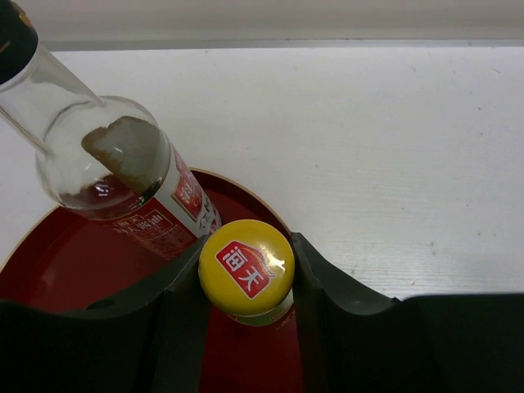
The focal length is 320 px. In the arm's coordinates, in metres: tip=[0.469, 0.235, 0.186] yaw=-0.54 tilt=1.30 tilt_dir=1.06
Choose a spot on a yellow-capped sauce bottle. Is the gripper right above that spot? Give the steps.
Yellow-capped sauce bottle: at (246, 268)
Where the gripper would land: (252, 241)
Error right in the image ~ 0.003 m
Error up in the image ~ -0.020 m
Image right, in the arm's axes = (cos(yaw), sin(yaw)) = (cos(-0.54), sin(-0.54)) = (0.858, -0.514)
Image up, in the arm's axes = (-sin(yaw), cos(yaw)) = (0.514, 0.858)
Move = error right * image right + error up * image up = 0.003 * (0.858, -0.514) + (-0.020) * (0.514, 0.858) = (-0.008, -0.019) m
Target = tip + move = (0.469, 0.235) + (-0.008, -0.019) = (0.461, 0.216) m
Length of the move = sqrt((-0.008)**2 + (-0.019)**2) = 0.021 m
Lined up (within 0.02 m)? 0.021 >= 0.02, so no
